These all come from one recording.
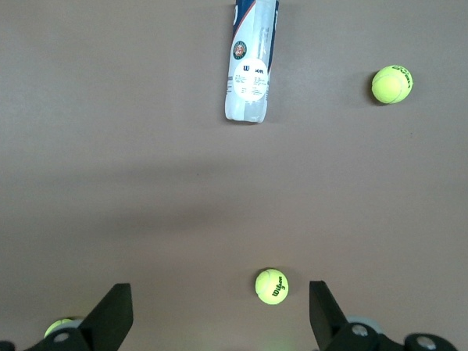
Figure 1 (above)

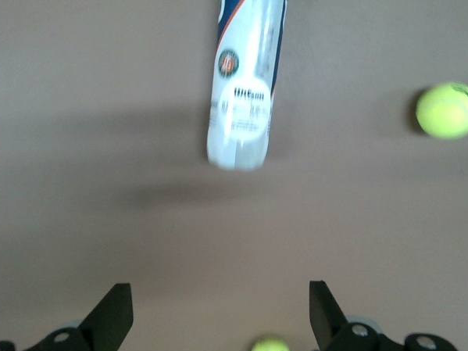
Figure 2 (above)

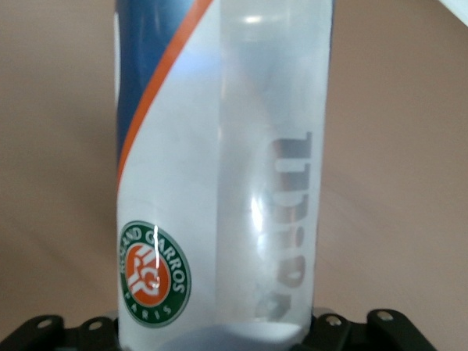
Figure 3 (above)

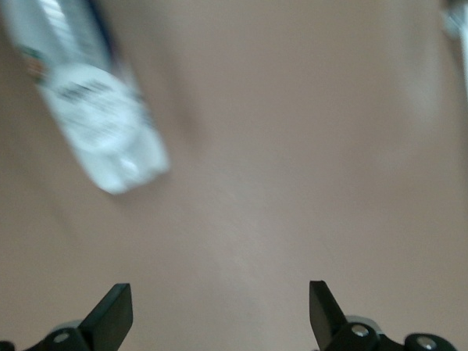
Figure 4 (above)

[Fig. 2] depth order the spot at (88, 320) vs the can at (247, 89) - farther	the can at (247, 89)
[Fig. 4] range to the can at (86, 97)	260 mm
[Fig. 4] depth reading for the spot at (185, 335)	381 mm
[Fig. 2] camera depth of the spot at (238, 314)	488 mm
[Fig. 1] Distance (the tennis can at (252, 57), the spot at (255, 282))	430 mm
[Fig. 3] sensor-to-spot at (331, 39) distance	303 mm
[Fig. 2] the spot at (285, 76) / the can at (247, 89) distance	87 mm
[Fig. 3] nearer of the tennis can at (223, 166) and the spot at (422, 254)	the tennis can at (223, 166)
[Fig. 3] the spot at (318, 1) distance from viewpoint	89 mm
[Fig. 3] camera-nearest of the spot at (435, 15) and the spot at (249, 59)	the spot at (249, 59)
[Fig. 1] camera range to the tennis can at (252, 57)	499 mm
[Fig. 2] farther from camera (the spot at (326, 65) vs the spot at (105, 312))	the spot at (326, 65)
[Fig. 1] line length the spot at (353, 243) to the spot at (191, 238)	340 mm
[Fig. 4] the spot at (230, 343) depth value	397 mm
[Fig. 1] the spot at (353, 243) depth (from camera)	629 mm
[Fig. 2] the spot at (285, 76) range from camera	386 mm
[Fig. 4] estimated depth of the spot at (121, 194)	330 mm
